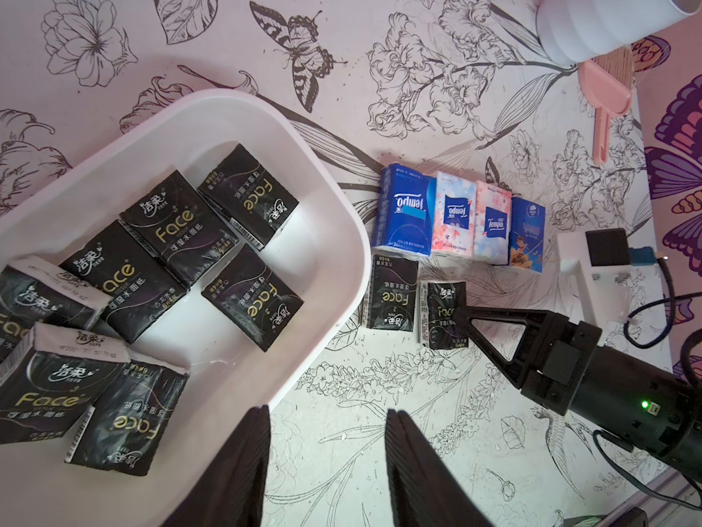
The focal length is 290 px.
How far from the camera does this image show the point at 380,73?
29.7cm

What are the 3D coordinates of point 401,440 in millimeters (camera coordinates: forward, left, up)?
(80, -13, -44)

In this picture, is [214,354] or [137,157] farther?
[214,354]

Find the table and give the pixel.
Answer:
[470,411]

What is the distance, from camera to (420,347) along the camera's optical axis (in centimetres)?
30.7

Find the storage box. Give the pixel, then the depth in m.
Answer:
(323, 247), 0.253 m

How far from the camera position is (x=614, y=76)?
0.463 metres

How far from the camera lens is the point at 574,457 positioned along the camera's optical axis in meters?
0.404

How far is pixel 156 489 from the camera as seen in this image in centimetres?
17.4

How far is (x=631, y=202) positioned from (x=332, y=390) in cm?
53.3

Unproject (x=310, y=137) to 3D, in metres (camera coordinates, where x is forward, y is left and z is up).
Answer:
(0.263, 0.037, 0.106)

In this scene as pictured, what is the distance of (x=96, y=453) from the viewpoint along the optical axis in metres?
0.168

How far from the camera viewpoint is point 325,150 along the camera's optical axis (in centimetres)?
26.8

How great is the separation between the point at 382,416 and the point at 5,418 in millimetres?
259

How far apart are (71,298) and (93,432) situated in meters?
0.079

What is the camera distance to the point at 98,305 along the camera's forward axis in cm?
16.2

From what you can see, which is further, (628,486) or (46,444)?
(628,486)

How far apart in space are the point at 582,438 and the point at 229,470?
0.508m

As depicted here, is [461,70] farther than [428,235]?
Yes
